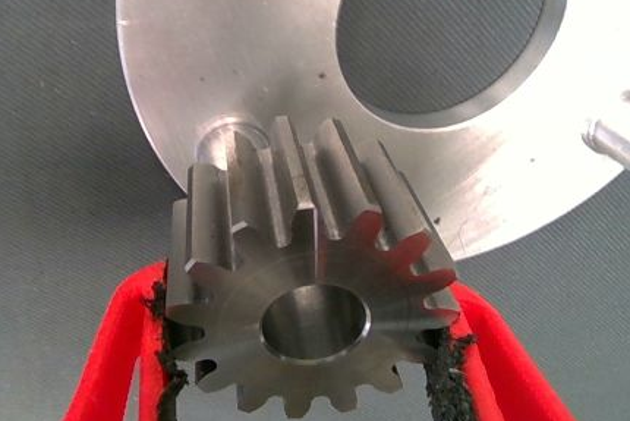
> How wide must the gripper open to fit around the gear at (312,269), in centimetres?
3.9
